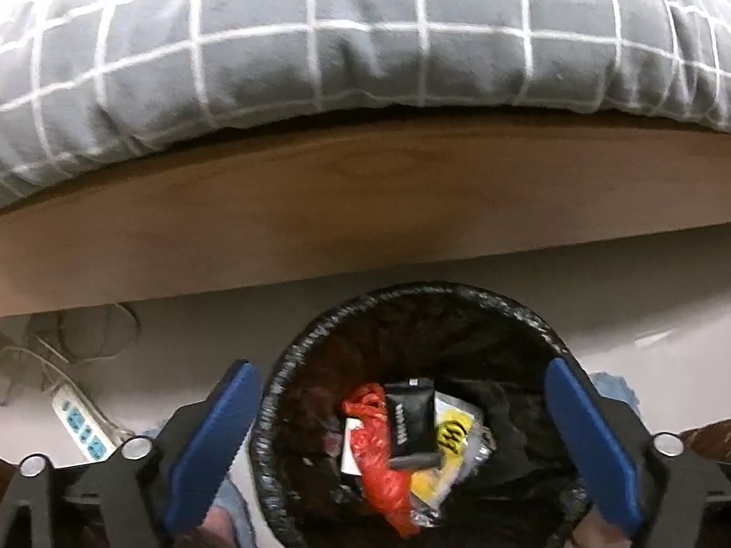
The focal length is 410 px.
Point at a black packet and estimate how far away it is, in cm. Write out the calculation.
Position in the image: (410, 422)
Edge pixels: (389, 427), (435, 423)
Span in the image = √((435 − 389)² + (427 − 423)²) = 46 px
True span ≈ 5.0 cm
Distance from the camera = focal length × true span / span in the image = 410 × 5.0 / 46 = 44.6 cm
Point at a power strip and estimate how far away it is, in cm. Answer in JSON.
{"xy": [82, 425], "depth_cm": 46.3}
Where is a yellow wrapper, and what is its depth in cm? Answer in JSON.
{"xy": [453, 435], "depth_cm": 43.3}
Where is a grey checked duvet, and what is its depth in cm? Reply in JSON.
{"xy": [377, 14], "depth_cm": 14.6}
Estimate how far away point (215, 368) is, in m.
0.550
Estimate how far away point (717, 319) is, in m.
0.613
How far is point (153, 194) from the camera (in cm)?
21.6
